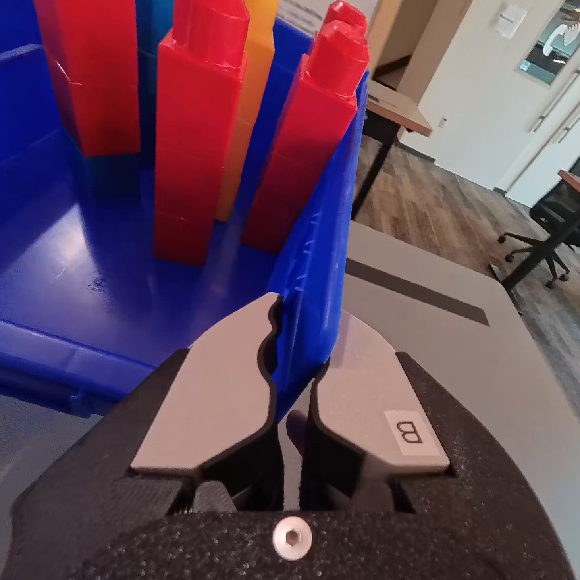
Does the point at (95, 459) appear closer to the camera than the point at (389, 243) in this picture?
[A] No
[B] Yes
Answer: [B] Yes
What depth does the camera see the point at (403, 4) at?
[A] 11178 millimeters
[B] 5250 millimeters
[C] 23796 millimeters
Answer: [B] 5250 millimeters
Estimate the camera's range to the point at (457, 201).
[A] 2299 millimeters
[B] 3578 millimeters
[C] 1478 millimeters
Answer: [B] 3578 millimeters
Find the distance between the point at (267, 249) and the camera.
[A] 98 millimeters
[B] 386 millimeters
[C] 154 millimeters
[D] 244 millimeters
Answer: [D] 244 millimeters
